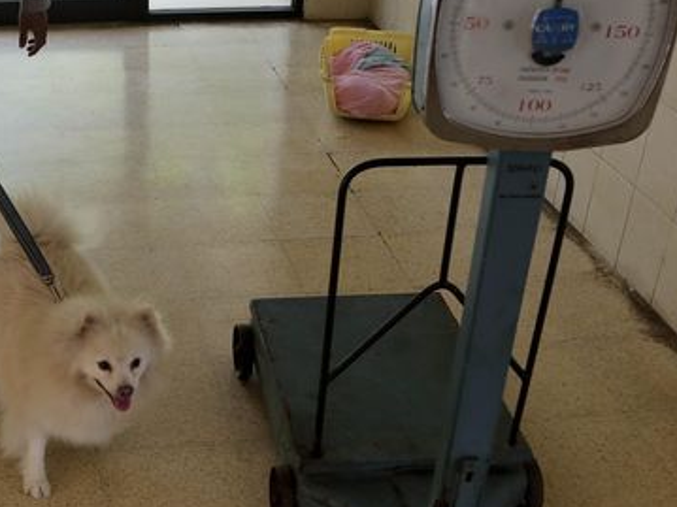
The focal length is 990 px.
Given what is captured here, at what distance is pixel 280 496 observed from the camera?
203cm

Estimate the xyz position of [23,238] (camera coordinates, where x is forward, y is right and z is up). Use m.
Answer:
(2.05, -0.67, 0.03)

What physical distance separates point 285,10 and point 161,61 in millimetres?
1014

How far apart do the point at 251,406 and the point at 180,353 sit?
282 mm

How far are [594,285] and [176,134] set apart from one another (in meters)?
1.72

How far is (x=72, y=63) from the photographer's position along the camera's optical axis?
4.52 metres

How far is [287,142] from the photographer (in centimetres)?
391

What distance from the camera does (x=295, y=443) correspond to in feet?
6.76

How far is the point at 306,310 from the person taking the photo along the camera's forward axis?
8.23 ft

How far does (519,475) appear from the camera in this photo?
211cm

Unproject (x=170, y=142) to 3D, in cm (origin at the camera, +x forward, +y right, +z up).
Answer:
(382, -66, 44)

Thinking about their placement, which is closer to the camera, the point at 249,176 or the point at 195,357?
the point at 195,357

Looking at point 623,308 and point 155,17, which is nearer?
point 623,308

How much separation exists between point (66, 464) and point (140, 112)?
214 cm

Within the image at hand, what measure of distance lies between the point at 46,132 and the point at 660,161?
2.25 meters

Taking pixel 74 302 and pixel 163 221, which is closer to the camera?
pixel 74 302

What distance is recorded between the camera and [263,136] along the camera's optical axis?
3.94 meters

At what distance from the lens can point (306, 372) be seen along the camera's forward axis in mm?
2281

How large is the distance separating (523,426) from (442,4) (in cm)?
137

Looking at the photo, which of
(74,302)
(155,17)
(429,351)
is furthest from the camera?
(155,17)

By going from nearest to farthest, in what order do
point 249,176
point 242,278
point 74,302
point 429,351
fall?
point 74,302, point 429,351, point 242,278, point 249,176

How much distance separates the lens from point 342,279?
3.01m

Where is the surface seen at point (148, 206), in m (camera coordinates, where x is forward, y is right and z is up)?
(3.33, -0.65, 0.16)
